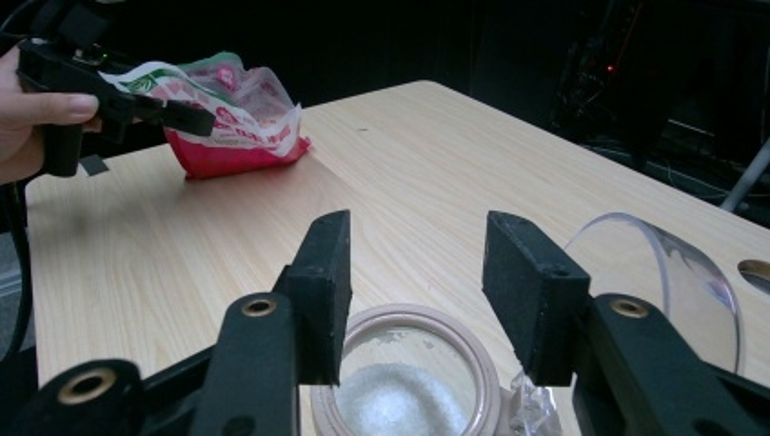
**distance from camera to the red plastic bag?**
38.4 centimetres

